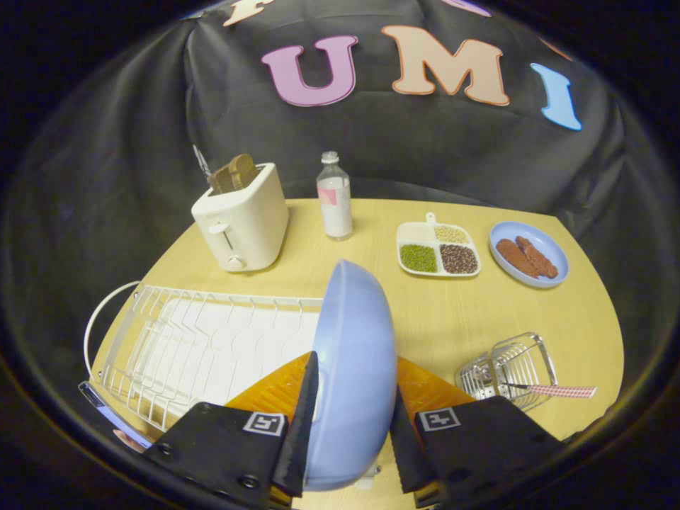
the light blue plate located at (x=354, y=367) z distance from camera - 3 inches
camera-to-wooden table located at (x=457, y=311) distance - 13 inches
the spot at pixel (x=318, y=156) rearward offset from the spot at pixel (x=422, y=300) - 14 inches
depth margin the spot at pixel (x=323, y=134) over the spot at pixel (x=390, y=398) - 22 inches
the cream toaster located at (x=242, y=219) depth - 14 inches
